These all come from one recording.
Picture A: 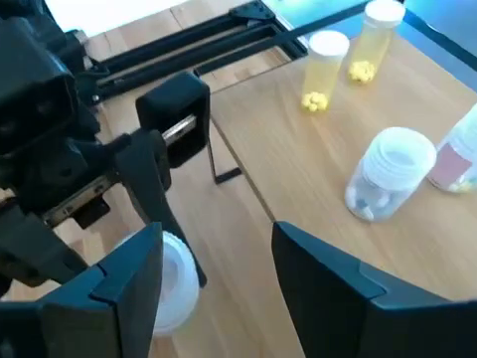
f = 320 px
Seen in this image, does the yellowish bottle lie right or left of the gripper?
right
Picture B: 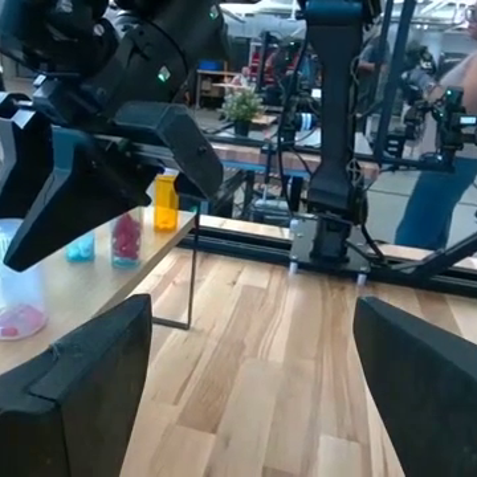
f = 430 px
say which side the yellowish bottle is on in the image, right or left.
left
